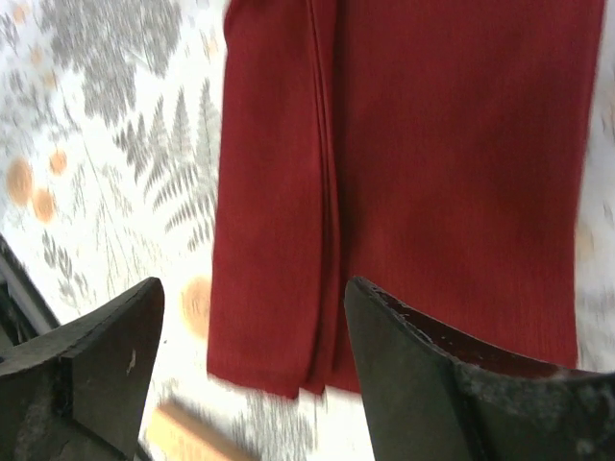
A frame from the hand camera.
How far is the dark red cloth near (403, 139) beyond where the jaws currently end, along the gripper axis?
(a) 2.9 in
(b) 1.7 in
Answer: a
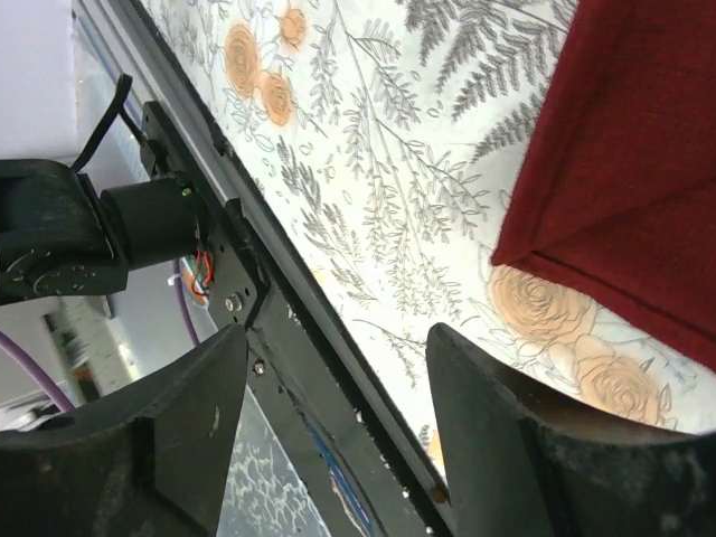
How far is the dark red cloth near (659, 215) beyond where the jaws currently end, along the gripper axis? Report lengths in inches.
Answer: 0.6 in
